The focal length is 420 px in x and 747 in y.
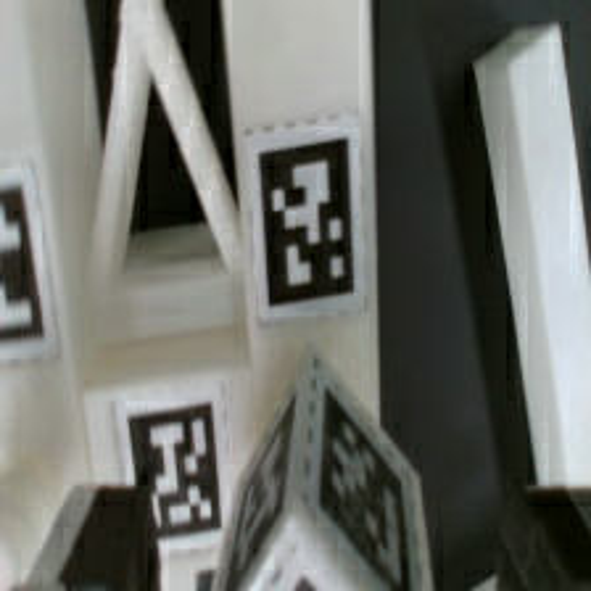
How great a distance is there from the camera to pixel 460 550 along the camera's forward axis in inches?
9.09

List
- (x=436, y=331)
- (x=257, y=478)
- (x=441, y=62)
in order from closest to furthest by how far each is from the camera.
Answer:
(x=257, y=478), (x=441, y=62), (x=436, y=331)

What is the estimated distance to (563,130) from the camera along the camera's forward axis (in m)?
0.166

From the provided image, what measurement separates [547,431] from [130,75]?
20.0 cm

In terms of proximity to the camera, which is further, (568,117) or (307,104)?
(568,117)

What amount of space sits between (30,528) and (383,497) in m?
0.082

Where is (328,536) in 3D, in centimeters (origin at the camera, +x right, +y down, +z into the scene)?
(0.5, 2.2, 6.7)

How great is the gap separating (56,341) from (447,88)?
0.165m

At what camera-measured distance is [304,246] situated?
0.100m

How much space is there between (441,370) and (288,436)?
0.495 ft

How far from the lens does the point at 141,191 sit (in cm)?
18.9

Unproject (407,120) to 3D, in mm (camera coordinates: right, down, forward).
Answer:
(49, -44, 191)

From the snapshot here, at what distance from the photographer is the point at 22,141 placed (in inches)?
3.72

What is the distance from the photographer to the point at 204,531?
0.366 feet

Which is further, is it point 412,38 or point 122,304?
point 412,38

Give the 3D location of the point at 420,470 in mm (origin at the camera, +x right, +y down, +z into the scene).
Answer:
(64, 54, 222)

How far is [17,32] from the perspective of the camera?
9.1 centimetres

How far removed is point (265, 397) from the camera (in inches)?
4.18

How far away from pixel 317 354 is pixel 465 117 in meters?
0.134

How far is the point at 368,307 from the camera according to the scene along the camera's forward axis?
103 mm

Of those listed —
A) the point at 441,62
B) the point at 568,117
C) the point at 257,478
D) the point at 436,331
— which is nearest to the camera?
the point at 257,478

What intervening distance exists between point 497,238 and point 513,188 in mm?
24

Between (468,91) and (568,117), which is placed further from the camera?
(468,91)
